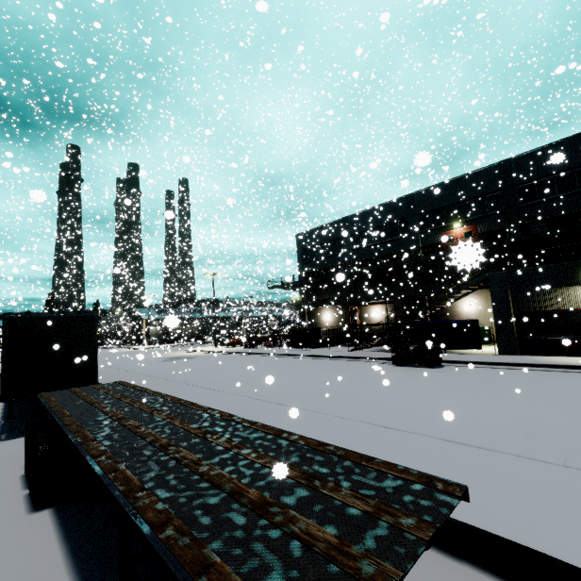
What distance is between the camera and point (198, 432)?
437 centimetres

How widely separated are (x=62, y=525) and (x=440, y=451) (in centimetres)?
676

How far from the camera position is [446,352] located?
21.9m

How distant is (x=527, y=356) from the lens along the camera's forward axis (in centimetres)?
1677

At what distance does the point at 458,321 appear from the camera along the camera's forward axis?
19.8 m

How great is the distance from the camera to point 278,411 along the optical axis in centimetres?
912

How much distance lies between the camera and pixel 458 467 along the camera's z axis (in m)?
5.14

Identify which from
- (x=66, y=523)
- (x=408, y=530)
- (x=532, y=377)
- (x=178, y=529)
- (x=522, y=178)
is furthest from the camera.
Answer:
(x=522, y=178)

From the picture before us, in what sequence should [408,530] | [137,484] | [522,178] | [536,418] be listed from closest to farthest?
[408,530] → [137,484] → [536,418] → [522,178]

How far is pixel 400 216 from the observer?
103 ft

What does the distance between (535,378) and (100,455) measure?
1527 cm

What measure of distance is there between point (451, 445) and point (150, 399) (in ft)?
21.1

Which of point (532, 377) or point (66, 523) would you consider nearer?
point (66, 523)

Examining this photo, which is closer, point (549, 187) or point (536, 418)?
point (536, 418)

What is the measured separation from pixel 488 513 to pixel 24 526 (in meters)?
7.18

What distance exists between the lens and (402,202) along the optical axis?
31373mm

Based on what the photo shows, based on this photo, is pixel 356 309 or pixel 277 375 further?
pixel 356 309

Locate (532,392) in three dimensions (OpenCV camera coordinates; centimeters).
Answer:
(834, 354, 1038)

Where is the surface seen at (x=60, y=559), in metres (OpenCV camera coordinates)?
(-3.24, 3.80, 4.25)

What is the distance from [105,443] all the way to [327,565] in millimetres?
3675

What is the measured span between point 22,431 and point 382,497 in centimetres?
1311

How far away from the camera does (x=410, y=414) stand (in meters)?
8.89

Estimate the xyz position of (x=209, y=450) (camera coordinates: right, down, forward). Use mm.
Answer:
(-1001, 1986, 3740)
